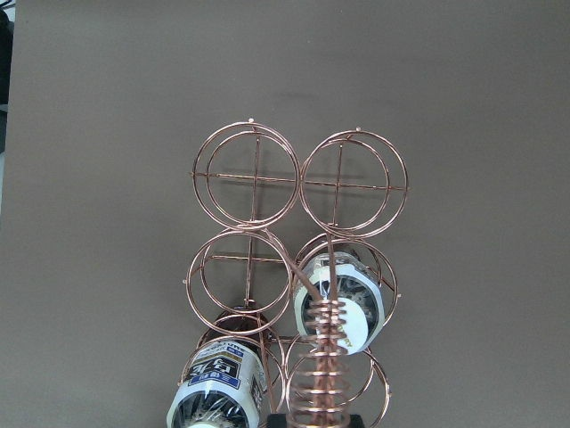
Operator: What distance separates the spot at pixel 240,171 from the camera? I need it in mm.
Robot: about 454mm
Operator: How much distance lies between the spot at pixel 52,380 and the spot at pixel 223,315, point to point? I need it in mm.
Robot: about 202mm
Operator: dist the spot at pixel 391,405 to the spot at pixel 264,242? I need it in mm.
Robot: about 232mm
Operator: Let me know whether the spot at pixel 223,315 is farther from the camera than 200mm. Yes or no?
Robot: yes
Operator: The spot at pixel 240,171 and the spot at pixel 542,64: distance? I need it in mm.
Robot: about 358mm
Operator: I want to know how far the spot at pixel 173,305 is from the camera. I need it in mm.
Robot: about 456mm
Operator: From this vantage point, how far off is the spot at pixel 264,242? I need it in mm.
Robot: about 456mm
